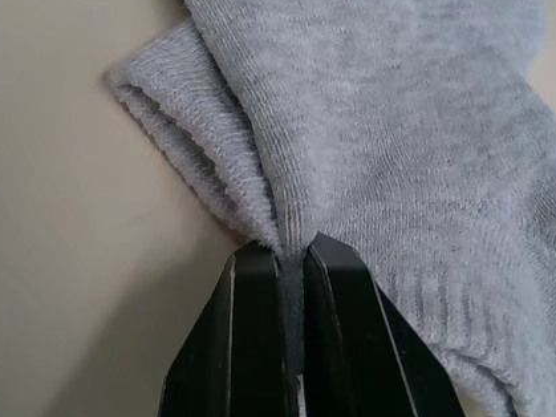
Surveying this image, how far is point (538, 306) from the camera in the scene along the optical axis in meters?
0.114

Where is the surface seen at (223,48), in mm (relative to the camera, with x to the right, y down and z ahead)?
(-11, -32, 104)

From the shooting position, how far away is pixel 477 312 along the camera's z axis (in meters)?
0.101

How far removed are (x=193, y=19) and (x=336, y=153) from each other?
0.135 ft

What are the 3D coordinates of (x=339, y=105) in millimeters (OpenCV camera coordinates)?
(13, -22, 111)

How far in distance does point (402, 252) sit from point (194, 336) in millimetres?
50

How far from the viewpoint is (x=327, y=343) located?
69 millimetres

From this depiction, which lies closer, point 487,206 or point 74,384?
point 74,384

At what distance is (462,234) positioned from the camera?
0.362ft

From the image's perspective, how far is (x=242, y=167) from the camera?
0.099 m

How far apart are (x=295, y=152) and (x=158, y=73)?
0.102 feet

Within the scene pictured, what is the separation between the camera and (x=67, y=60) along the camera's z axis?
99 mm

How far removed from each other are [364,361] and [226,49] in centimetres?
6.8

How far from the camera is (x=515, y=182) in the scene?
0.401 feet

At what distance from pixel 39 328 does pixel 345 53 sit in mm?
84

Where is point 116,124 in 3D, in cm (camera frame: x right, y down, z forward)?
(-3.2, -1.6, 10.0)

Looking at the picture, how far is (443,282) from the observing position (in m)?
0.102

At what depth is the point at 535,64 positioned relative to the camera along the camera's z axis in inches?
6.42
